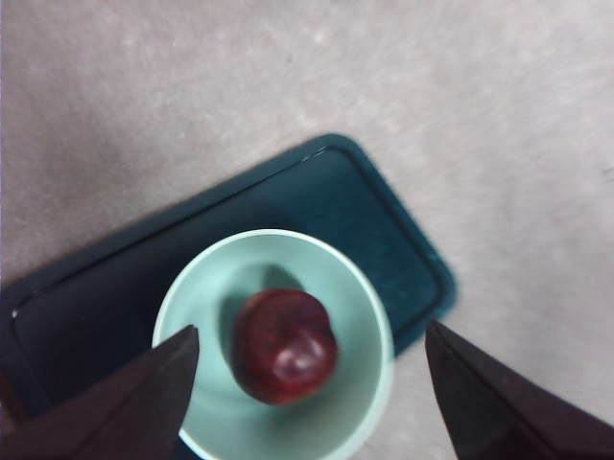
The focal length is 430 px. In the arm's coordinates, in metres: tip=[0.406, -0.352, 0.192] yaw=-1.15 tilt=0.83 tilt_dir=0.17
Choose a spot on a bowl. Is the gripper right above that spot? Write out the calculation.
Bowl: pixel (301, 263)
Spot straight below the gripper: (262, 379)
Error right in the picture ≈ 0.025 m
Error up in the picture ≈ 0.073 m
Picture right, in the arm's axes = (cos(yaw), sin(yaw)) = (cos(-1.15), sin(-1.15)) = (0.408, -0.913)
Picture up, in the arm's axes = (-sin(yaw), cos(yaw)) = (0.913, 0.408)
Move = error right * picture right + error up * picture up = 0.025 * (0.408, -0.913) + 0.073 * (0.913, 0.408) = (0.077, 0.007) m
Target = tip + move = (0.406, -0.352) + (0.077, 0.007) = (0.483, -0.345) m
Distance to move = sqrt(0.077^2 + 0.007^2) = 0.077 m
Lined up (within 0.02 m)? 0.077 >= 0.02, so no
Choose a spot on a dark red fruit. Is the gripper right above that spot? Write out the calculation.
Dark red fruit: pixel (284, 344)
Spot straight below the gripper: (262, 379)
Error right in the picture ≈ 0.009 m
Error up in the picture ≈ 0.016 m
Picture right, in the arm's axes = (cos(yaw), sin(yaw)) = (cos(-1.15), sin(-1.15)) = (0.408, -0.913)
Picture up, in the arm's axes = (-sin(yaw), cos(yaw)) = (0.913, 0.408)
Move = error right * picture right + error up * picture up = 0.009 * (0.408, -0.913) + 0.016 * (0.913, 0.408) = (0.018, -0.002) m
Target = tip + move = (0.406, -0.352) + (0.018, -0.002) = (0.424, -0.354) m
Distance to move = sqrt(0.018^2 + (-0.002)^2) = 0.018 m
Lined up (within 0.02 m)? 0.018 < 0.02, so yes
